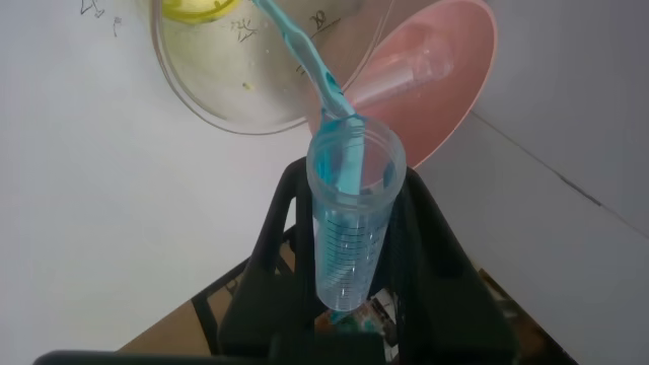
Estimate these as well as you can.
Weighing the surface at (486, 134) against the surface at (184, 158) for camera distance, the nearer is the surface at (184, 158).
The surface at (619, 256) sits 34.3 cm from the camera.
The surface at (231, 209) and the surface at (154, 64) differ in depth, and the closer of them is the surface at (154, 64).
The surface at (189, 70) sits 20.2 cm from the camera.
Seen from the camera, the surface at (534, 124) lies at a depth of 33.9 cm.
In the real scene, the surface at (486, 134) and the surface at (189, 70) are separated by 36.4 cm, point to point.
